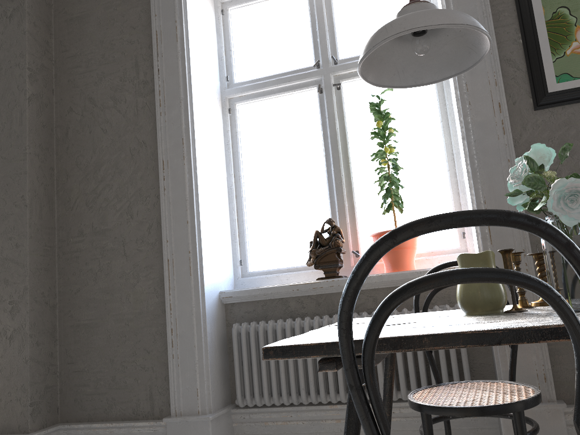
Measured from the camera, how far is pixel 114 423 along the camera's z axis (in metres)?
2.55

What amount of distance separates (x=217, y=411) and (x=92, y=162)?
1.54 metres

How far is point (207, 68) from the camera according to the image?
2.95 metres

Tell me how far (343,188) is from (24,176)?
174cm

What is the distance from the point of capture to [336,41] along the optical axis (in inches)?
117

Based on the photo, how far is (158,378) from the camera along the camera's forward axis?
2565 mm

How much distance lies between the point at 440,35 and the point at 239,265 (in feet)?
6.02

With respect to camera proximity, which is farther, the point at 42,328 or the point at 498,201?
the point at 42,328

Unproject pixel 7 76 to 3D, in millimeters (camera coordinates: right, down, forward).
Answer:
(-1731, -803, 2850)

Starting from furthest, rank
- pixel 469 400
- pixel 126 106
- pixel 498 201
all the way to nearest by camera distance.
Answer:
1. pixel 126 106
2. pixel 498 201
3. pixel 469 400

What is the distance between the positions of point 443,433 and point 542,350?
63 centimetres

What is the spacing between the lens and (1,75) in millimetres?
2863

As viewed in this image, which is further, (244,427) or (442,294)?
(244,427)

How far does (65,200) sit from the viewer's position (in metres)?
2.87

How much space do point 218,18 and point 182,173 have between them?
45.5 inches

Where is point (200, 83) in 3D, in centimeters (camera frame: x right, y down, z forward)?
(-63, -76, 284)

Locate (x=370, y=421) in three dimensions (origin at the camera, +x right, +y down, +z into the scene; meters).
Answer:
(0.09, 0.32, 0.79)

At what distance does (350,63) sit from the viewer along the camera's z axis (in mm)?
2889

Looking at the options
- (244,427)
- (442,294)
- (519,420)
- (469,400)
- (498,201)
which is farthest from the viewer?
(244,427)

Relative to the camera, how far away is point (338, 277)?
258 cm

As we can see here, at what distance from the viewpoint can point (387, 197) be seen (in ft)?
8.48

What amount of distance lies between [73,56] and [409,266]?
2307 mm

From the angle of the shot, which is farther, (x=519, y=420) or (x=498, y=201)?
(x=498, y=201)
